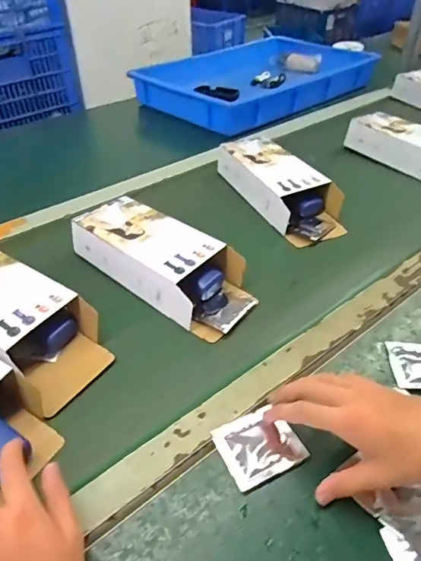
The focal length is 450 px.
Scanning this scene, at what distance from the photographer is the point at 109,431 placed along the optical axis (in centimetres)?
66.1

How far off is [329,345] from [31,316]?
327mm

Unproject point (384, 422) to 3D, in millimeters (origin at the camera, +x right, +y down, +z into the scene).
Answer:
(135, 110, 345)

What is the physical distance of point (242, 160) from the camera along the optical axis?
2.399 ft

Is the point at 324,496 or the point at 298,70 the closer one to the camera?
the point at 324,496

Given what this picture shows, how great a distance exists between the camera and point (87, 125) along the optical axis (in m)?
1.734

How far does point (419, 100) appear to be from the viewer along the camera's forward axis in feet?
3.373

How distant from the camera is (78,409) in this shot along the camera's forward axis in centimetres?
64.8

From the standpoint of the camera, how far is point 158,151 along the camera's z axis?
1112 millimetres

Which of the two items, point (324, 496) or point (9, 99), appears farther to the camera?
point (9, 99)

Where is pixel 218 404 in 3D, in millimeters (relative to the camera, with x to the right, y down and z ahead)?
(8, 124, 447)

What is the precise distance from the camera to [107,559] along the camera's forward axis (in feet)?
1.129

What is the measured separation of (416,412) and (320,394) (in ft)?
0.257

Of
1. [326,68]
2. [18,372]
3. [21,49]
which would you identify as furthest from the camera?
[21,49]

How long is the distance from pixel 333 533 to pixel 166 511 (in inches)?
5.34

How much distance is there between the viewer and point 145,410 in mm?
691

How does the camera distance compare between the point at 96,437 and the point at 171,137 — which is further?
the point at 171,137

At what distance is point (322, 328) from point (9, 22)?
1.454m

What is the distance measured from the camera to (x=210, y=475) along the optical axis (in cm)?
39.3

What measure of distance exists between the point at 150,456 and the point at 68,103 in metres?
1.563

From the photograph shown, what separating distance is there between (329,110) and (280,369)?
2.335ft

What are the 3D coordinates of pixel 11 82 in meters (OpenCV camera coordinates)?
(-0.672, -0.669, 1.508)

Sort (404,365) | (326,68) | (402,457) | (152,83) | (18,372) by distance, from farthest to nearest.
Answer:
(326,68) → (152,83) → (404,365) → (18,372) → (402,457)
